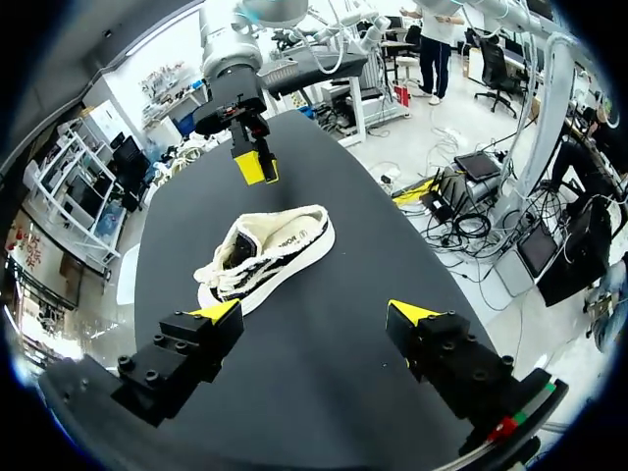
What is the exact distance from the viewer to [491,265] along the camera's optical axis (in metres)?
0.770

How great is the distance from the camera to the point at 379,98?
1464 mm

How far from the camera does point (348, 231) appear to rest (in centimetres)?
34.1

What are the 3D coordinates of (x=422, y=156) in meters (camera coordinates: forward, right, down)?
(1.420, 0.844, -0.595)

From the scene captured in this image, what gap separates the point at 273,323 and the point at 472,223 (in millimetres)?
1131

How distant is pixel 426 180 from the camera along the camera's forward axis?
1269mm

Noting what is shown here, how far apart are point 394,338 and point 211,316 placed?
0.302 ft

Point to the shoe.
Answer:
[266, 252]

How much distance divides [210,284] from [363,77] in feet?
6.578

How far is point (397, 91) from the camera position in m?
1.658

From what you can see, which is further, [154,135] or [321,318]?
[154,135]

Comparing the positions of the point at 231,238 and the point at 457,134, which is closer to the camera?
the point at 231,238

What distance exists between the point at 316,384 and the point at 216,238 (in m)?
0.343

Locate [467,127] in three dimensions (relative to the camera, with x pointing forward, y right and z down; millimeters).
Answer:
(1508, 1557, -1073)

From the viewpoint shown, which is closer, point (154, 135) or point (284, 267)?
point (284, 267)

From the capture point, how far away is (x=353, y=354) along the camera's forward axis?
0.242 meters

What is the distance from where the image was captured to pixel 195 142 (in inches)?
46.01

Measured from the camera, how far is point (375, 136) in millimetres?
1662
